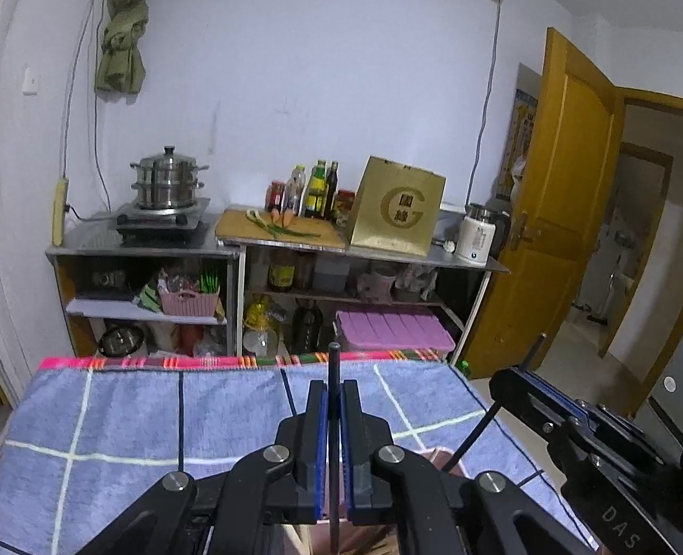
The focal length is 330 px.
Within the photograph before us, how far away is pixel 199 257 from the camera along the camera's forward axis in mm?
966

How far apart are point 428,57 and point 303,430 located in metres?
1.706

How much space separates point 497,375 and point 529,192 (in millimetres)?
1442

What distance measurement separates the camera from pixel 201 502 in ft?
0.184

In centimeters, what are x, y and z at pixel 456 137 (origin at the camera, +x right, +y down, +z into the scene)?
(58.4, -72.7, 149.1)

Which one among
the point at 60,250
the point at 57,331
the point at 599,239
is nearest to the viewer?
the point at 60,250

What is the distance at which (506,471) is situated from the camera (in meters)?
0.373

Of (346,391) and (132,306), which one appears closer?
(346,391)

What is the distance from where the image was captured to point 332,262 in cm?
147.8

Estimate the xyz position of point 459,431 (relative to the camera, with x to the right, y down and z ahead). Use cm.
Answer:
(18.9, 23.9, 44.8)

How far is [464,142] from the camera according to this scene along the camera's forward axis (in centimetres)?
151.0

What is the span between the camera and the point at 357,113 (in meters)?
1.355

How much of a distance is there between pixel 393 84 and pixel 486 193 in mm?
784

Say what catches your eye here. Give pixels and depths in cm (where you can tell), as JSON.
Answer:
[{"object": "yellow door", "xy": [551, 210], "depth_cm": 134.7}, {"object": "steamer pot", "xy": [169, 181], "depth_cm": 100.3}, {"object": "black chopstick", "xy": [333, 358]}, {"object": "blue checked cloth", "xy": [153, 422], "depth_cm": 35.1}, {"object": "gold bag", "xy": [397, 213], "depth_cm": 111.1}]

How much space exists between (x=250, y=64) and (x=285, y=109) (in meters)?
0.272

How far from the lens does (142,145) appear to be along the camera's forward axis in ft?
3.857

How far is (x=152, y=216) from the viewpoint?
951 mm

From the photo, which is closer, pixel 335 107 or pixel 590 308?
pixel 335 107
